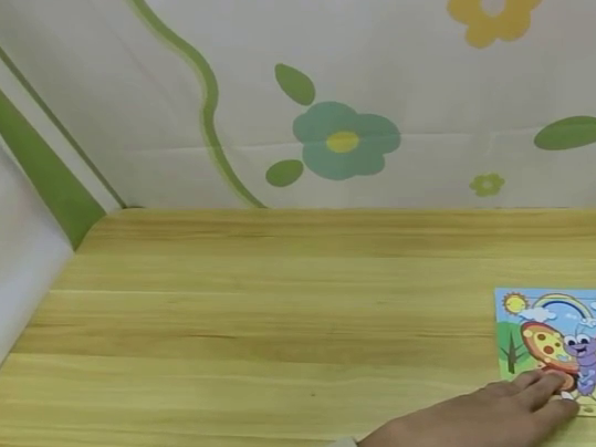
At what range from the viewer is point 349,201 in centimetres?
66.2

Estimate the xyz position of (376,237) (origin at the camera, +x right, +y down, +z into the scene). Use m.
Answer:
(0.098, 0.019, 0.629)

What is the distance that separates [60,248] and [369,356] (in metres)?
0.420

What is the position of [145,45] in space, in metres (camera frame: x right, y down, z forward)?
(-0.143, -0.190, 0.534)

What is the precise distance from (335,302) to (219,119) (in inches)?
10.17

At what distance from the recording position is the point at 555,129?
0.516m

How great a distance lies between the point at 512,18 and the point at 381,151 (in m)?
0.213

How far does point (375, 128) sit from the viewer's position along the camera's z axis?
0.562 m

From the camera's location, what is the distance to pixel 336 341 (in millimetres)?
537

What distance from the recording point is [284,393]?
1.664 ft

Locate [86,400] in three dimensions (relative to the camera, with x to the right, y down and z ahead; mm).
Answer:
(-206, 196, 552)

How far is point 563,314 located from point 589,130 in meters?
0.219

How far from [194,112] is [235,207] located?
0.168 metres

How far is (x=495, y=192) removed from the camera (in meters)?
0.604

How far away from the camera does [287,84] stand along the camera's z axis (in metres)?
0.536

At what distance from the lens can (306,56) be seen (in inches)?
19.96

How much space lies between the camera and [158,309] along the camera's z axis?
0.619 metres

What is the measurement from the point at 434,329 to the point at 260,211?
0.988ft
